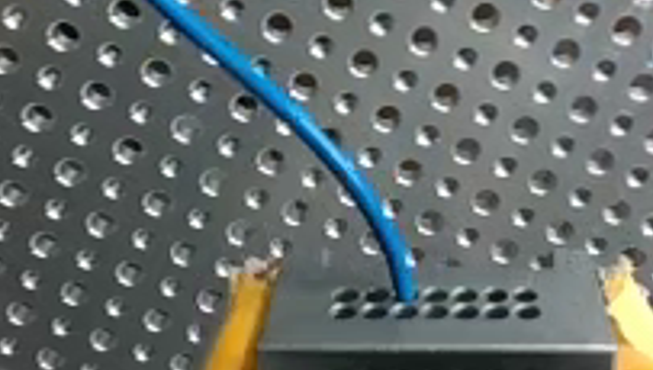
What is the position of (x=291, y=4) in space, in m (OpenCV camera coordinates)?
(-0.011, -0.054, 0.293)

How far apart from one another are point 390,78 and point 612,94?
0.234ft

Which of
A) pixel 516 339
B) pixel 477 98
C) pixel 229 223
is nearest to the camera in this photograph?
pixel 516 339

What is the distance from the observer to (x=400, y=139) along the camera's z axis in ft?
1.02

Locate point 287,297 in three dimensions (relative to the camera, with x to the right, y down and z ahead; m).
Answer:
(-0.005, 0.014, 0.123)

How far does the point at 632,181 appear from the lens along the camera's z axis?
318mm

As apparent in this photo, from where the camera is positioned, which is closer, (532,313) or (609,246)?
(532,313)

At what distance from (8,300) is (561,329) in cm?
26.4

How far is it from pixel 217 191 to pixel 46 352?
0.09 metres

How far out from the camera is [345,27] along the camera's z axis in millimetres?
295

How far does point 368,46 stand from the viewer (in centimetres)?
29.8

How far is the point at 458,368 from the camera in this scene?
110mm

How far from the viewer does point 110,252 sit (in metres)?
0.33

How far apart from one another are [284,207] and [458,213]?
0.190 feet

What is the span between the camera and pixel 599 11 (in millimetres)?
291

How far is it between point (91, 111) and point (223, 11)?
5.2 cm

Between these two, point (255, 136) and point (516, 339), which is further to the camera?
point (255, 136)

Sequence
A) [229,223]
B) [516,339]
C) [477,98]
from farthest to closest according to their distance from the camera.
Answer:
[229,223]
[477,98]
[516,339]

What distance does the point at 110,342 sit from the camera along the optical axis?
1.140ft

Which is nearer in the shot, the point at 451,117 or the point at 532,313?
the point at 532,313

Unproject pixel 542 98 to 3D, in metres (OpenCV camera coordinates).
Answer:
(0.069, -0.028, 0.306)

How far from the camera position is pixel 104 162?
31.6cm

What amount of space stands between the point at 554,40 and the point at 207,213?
4.99 inches
